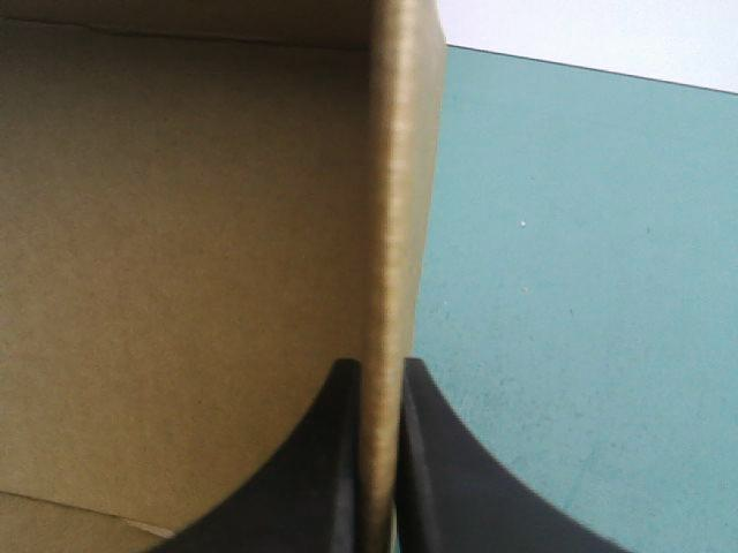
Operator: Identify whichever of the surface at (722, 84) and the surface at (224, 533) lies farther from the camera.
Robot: the surface at (722, 84)
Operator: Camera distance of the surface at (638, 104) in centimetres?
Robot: around 46.8 centimetres
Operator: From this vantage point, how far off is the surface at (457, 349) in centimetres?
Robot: around 39.0 centimetres
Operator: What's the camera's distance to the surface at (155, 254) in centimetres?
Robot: around 18.9 centimetres
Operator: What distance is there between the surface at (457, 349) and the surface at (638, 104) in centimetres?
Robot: around 25.8 centimetres
